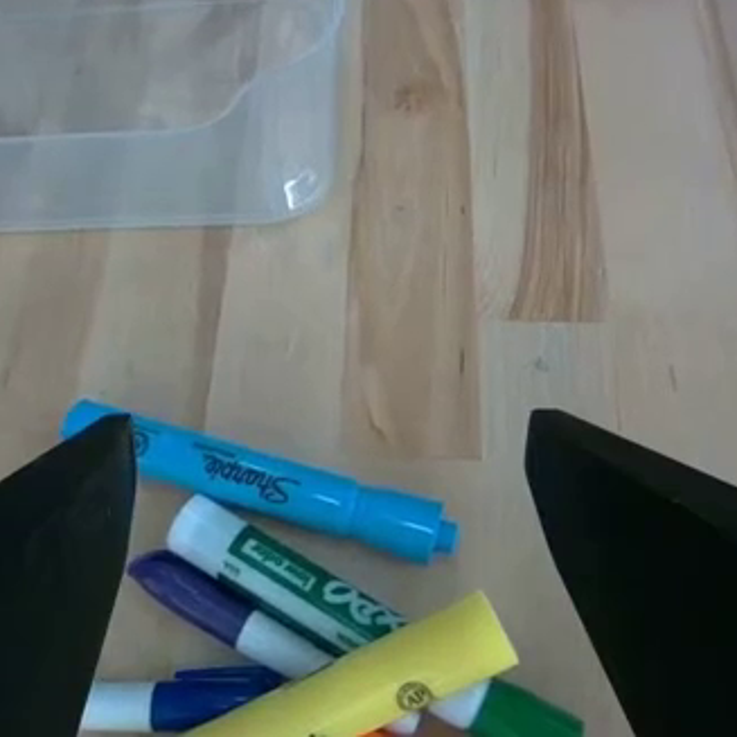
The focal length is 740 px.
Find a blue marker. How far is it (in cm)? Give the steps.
Location: (267, 485)
Edges: (283, 516), (298, 462)
Size in the image = √((298 - 283)² + (516 - 462)²) = 56 px
Physical size ≈ 1.6 cm
Distance from the camera = focal length · physical size / size in the image = 740 · 1.6 / 56 = 21.1 cm
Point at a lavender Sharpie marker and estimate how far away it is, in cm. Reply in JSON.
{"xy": [176, 582], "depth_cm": 20.5}
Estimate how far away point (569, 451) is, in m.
0.095
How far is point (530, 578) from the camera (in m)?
0.205
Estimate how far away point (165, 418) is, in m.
0.241
